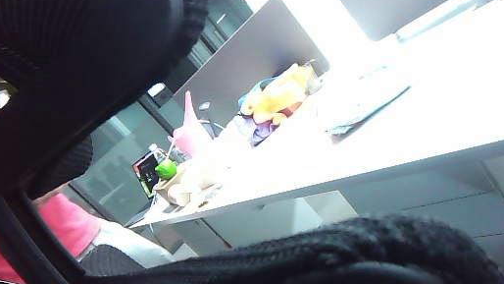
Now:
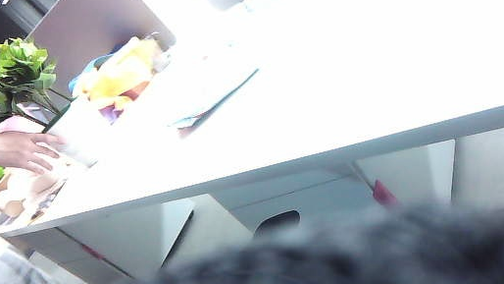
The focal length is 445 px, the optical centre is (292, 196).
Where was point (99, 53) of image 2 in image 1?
[264, 77]
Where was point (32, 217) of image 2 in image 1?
[199, 206]
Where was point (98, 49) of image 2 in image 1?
[263, 73]
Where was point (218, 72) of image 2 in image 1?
[372, 88]
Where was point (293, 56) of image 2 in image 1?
[445, 75]
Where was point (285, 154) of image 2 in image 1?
[434, 151]
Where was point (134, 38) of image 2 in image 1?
[295, 65]
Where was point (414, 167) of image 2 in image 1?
out of view
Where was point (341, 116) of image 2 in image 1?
[490, 120]
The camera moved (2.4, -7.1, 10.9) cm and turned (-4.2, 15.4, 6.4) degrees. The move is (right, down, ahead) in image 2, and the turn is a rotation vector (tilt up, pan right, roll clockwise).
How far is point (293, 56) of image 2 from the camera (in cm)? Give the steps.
Match in image 1: (445, 75)
Lens distortion: small
With the camera's turn undone = (445, 75) rotated by (4.2, -15.4, -6.4) degrees = (306, 37)
Disparity in y = 37 - 56 = -19 px
Pixels from centre = 37 - 196 = -159 px
Depth = (focal length * move down - pixels from centre * move ahead) / disparity = (445 * (-7.1) - (-159) * 10.9) / (-19) = (-3159.5 - (-1733.1)) / (-19) = -1426.4 / (-19) = 75.1 cm
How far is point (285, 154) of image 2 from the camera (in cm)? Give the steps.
Match in image 1: (434, 151)
Lens distortion: small
With the camera's turn undone = (434, 151) rotated by (4.2, -15.4, -6.4) degrees = (303, 112)
Disparity in y = 112 - 154 = -42 px
Pixels from centre = 112 - 196 = -84 px
Depth = (focal length * move down - pixels from centre * move ahead) / disparity = (445 * (-7.1) - (-84) * 10.9) / (-42) = (-3159.5 - (-915.6)) / (-42) = -2243.9 / (-42) = 53.4 cm
